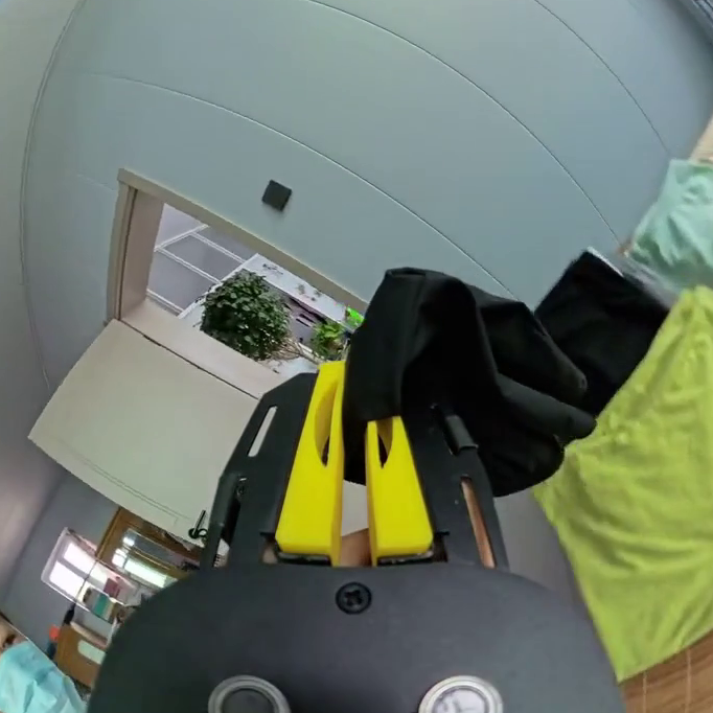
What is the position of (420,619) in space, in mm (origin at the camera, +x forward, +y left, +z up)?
(38, -11, -46)

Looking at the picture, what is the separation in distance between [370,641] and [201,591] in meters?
0.033

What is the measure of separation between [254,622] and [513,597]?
1.92 inches

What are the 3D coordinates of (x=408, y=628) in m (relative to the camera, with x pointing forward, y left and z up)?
(0.036, -0.009, -0.047)

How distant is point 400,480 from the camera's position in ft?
0.231

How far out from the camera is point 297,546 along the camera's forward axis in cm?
5.6

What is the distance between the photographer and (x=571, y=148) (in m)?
0.674

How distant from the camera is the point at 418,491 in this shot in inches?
2.65

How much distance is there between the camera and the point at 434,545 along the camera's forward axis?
0.058 m

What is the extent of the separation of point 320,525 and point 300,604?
0.068ft

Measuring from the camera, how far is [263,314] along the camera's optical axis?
235.5cm

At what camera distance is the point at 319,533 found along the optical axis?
58 millimetres

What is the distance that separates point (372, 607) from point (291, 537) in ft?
0.083

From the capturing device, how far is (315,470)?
0.239 feet

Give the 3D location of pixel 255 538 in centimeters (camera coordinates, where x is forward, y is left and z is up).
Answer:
(5.6, 2.3, -4.1)

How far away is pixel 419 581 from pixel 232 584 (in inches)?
1.41

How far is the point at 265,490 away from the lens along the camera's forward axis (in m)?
0.067
